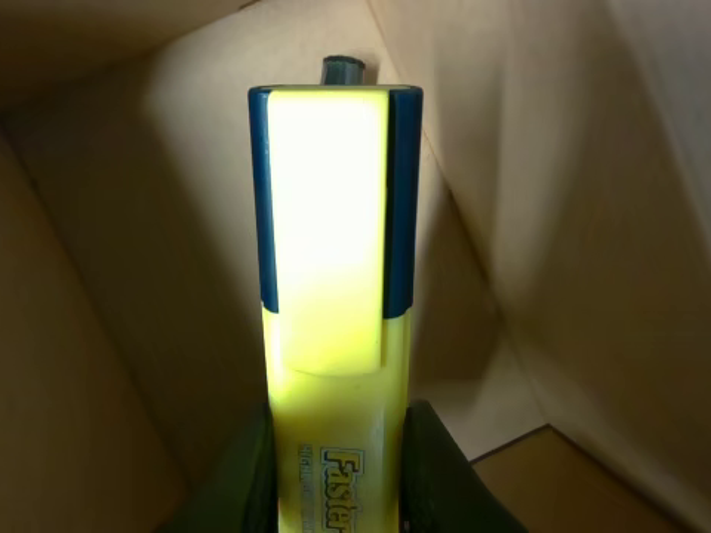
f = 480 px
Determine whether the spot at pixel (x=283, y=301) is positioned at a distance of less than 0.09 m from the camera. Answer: Yes
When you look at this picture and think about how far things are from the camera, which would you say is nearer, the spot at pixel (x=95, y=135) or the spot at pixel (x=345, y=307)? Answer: The spot at pixel (x=345, y=307)
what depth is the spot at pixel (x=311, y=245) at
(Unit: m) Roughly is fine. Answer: Roughly 0.07 m
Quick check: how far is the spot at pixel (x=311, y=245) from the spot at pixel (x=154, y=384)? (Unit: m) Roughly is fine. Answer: Roughly 0.13 m
